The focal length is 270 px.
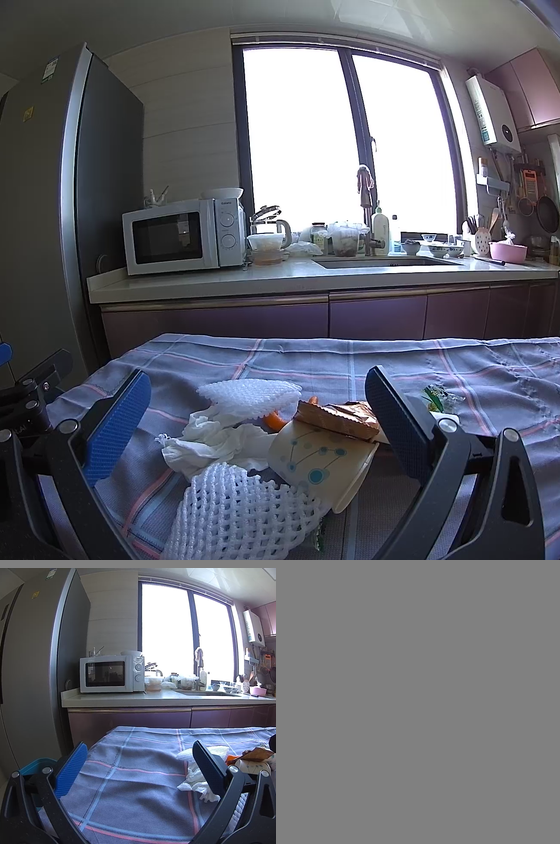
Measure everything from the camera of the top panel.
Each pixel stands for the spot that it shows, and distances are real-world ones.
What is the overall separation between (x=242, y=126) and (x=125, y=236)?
2.710 ft

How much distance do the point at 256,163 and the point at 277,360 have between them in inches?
45.97

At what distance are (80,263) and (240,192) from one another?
0.66 metres

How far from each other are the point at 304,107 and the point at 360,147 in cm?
38.6

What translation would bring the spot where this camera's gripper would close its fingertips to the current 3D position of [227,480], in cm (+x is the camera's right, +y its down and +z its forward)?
(-2.6, 10.3, 2.7)

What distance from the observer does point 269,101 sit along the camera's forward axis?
1246 mm

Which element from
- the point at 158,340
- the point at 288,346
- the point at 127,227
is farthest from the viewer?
the point at 127,227

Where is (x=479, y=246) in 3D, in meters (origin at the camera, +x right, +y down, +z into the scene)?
(1.165, -0.215, 1.212)

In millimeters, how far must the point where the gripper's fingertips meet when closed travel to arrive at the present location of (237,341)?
376

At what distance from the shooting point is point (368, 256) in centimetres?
121.0

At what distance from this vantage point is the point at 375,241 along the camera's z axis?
3.884ft

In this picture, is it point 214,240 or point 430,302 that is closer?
point 430,302

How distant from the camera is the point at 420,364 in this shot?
364mm

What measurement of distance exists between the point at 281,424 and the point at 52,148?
3.081 ft

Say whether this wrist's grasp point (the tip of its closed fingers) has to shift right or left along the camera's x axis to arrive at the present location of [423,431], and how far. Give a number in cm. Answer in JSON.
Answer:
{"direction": "right", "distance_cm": 5.7}

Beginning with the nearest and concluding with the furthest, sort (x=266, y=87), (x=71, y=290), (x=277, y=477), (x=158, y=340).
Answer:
(x=277, y=477)
(x=158, y=340)
(x=71, y=290)
(x=266, y=87)

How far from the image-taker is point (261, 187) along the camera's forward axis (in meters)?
1.33

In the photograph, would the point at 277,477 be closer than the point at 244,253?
Yes

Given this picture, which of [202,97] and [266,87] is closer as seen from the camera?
[202,97]

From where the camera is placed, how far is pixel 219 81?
43.37 inches

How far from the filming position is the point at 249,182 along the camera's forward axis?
4.239 feet

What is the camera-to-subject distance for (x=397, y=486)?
16.1 centimetres

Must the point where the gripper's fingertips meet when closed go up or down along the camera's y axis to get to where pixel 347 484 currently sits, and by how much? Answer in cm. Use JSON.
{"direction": "down", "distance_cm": 9.0}

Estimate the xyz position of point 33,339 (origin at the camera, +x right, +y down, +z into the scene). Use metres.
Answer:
(-0.852, 0.193, 0.603)

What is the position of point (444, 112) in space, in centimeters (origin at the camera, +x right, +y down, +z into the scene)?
(115.2, -116.2, 128.2)

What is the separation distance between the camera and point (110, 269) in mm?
850

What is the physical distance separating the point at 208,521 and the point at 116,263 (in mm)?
1011
